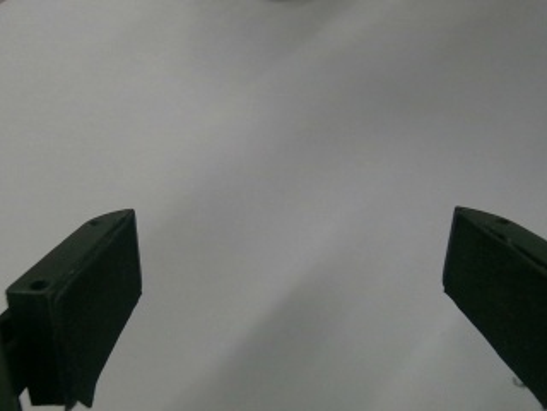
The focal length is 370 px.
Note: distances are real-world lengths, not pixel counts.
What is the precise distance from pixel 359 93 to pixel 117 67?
17.2 centimetres

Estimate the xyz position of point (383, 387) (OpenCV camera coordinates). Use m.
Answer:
(0.039, 0.064, 0.132)

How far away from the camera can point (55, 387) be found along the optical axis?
0.06 m

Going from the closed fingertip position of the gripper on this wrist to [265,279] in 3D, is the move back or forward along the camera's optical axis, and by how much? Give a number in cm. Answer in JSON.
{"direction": "forward", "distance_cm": 4.6}

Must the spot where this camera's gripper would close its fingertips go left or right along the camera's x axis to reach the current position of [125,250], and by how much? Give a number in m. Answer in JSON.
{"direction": "left", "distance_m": 0.040}

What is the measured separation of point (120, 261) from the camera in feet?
0.28

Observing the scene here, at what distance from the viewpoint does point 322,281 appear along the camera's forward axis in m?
0.15

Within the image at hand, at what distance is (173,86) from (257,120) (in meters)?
0.07

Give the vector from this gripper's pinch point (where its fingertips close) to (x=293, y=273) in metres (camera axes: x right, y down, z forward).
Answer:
(0.004, 0.022, 0.046)

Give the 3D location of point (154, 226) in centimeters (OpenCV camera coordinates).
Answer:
(-6.0, 1.1, 18.2)

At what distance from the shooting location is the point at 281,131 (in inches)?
8.00

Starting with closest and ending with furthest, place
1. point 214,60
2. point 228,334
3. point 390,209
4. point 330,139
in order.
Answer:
1. point 228,334
2. point 390,209
3. point 330,139
4. point 214,60

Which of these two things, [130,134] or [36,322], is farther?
[130,134]

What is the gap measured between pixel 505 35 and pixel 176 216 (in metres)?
0.21

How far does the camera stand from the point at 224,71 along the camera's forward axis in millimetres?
238

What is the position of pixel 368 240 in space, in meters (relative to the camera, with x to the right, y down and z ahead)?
(0.041, 0.015, 0.162)

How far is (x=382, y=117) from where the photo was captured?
0.650ft

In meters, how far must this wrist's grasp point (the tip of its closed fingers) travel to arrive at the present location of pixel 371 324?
0.06

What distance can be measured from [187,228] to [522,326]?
0.14m

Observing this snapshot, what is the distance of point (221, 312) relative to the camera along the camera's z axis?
154mm

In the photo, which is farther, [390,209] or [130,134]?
[130,134]

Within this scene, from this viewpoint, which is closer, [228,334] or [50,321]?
[50,321]

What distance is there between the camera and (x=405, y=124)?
7.60 inches

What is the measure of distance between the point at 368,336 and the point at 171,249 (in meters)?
0.09

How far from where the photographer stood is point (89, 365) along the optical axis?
0.07m

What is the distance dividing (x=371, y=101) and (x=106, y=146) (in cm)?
15.6

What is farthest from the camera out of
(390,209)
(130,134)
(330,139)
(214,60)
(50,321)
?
(214,60)
